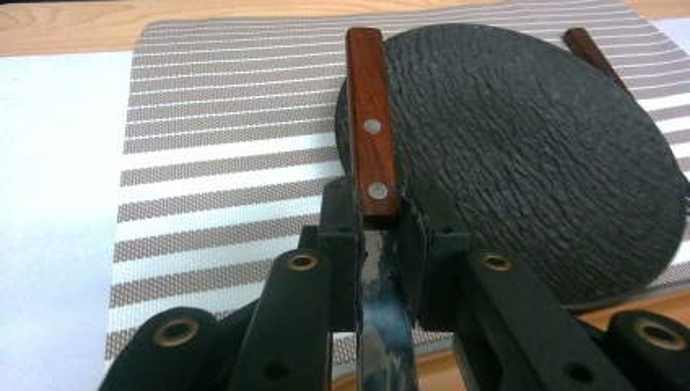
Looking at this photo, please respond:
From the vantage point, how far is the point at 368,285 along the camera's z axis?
0.288 ft

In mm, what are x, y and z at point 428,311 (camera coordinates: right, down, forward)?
(19, 26, 79)

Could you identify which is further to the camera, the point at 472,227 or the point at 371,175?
the point at 472,227

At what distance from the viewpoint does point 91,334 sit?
16.0cm

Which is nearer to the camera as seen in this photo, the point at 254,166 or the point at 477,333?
the point at 477,333

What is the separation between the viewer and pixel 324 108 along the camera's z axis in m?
0.242

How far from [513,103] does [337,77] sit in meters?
0.125

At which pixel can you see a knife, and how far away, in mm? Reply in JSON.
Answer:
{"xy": [371, 123], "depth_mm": 116}

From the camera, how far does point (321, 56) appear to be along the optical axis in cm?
27.0

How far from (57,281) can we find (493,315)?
19.9 centimetres

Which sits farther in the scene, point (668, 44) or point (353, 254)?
point (668, 44)

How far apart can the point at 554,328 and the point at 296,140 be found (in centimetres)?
19.1

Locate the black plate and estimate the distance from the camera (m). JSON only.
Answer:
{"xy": [528, 155], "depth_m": 0.224}

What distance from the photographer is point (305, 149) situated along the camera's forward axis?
223 mm

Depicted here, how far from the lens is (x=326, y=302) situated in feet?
0.203

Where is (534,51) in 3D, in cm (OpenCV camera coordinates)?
(14.0, -10.6, 25.8)

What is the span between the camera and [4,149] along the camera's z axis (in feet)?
0.669

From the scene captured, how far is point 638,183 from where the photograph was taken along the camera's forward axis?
0.211 m

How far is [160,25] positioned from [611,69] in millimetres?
363
